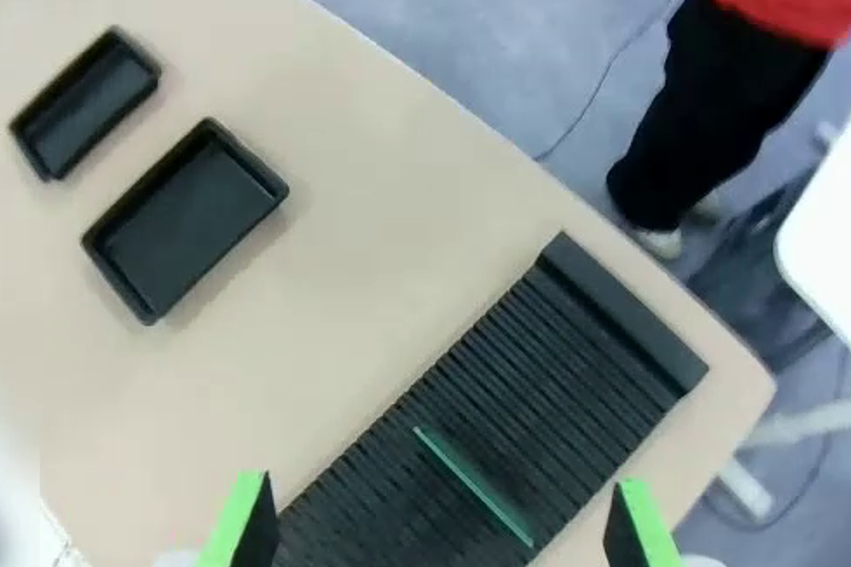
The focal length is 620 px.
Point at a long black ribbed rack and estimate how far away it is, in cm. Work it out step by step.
Position in the image: (564, 378)
Opposite edges: (385, 414), (531, 559)
Span in pixels = sqrt((531 - 385)^2 + (559 - 414)^2) = 206 px
True span: about 17.5 cm
Depth = focal length * true span / span in pixels = 620 * 17.5 / 206 = 52.7 cm
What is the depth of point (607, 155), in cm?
155.6
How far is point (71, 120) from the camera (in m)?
0.648
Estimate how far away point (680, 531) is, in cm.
133.8
